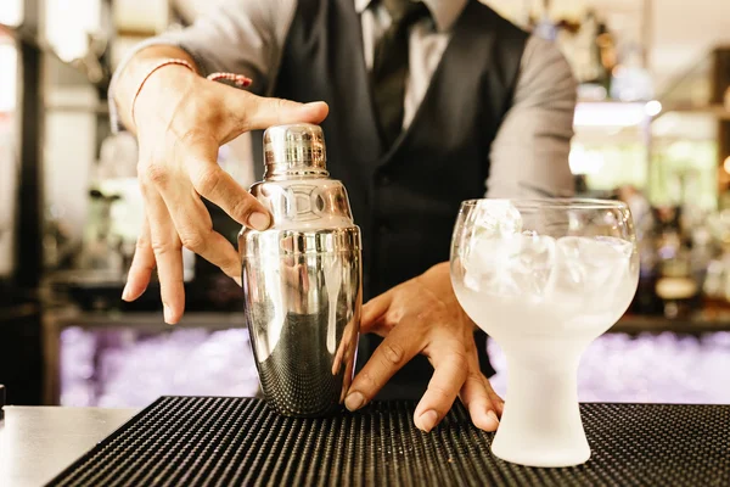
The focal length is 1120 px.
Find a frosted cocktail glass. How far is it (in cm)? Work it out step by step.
Location: (544, 308)
Edges: (542, 464), (544, 201)
Span in the image = √((544 - 542)² + (464 - 201)²) = 263 px
Physical span ≈ 17.5 cm
Distance = focal length × physical span / span in the image = 1120 × 17.5 / 263 = 74.5 cm
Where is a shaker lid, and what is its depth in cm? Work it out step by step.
Location: (295, 151)
Edges: (264, 152), (325, 149)
Span in the image = √((325 - 264)² + (152 - 149)²) = 61 px
Physical span ≈ 4.5 cm
Distance = focal length × physical span / span in the image = 1120 × 4.5 / 61 = 82.6 cm
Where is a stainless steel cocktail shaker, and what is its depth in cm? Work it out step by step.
Location: (302, 278)
Edges: (297, 124), (307, 414)
Span in the image = √((307 - 297)² + (414 - 124)²) = 290 px
Physical span ≈ 21.3 cm
Distance = focal length × physical span / span in the image = 1120 × 21.3 / 290 = 82.3 cm
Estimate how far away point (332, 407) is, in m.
0.849
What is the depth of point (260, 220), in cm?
80.6
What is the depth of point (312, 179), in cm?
82.6
